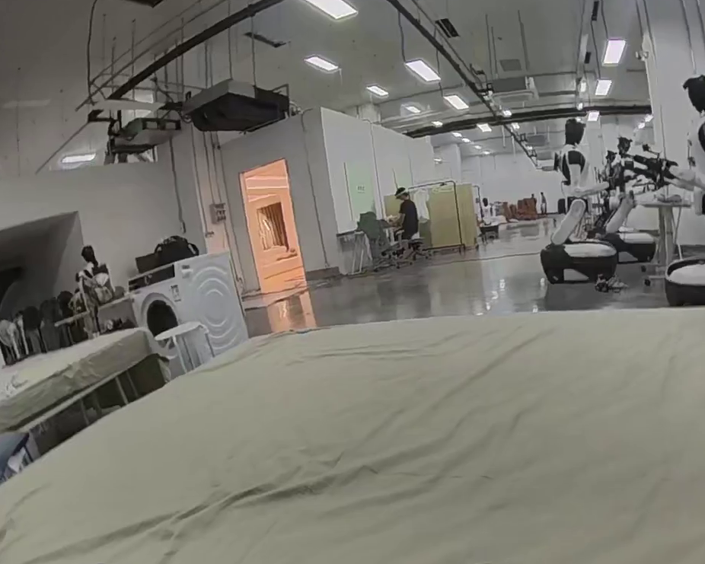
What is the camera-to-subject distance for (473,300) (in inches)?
156.53

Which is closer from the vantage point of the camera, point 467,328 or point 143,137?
point 467,328

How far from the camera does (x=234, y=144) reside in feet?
28.113

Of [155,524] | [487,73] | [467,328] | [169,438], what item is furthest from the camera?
[487,73]

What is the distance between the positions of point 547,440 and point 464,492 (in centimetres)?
13.6

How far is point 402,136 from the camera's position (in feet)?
28.419

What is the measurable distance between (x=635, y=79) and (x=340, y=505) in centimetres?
908.0

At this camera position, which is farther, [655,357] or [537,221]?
[537,221]

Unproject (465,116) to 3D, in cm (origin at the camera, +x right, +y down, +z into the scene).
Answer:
(203.4, -338.7, 827.4)

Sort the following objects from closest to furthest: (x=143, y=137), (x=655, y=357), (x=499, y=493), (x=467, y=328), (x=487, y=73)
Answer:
(x=499, y=493) < (x=655, y=357) < (x=467, y=328) < (x=143, y=137) < (x=487, y=73)

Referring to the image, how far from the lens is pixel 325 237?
26.555 ft

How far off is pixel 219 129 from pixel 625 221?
6.749 metres

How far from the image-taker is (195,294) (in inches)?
116.65

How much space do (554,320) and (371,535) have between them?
0.810 m

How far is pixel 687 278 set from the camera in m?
2.037

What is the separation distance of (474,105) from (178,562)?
29.696ft

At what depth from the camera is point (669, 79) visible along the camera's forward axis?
4.603 meters

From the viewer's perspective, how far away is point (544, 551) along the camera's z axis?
28.0 cm

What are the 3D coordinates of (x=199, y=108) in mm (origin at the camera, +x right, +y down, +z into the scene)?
(-2624, -2899, 6817)

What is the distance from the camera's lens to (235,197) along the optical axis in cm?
870.0

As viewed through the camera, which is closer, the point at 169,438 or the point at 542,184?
the point at 169,438

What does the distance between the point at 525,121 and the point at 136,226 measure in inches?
289.00

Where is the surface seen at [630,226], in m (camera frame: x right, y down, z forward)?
(3.405, -0.877, 4.719)
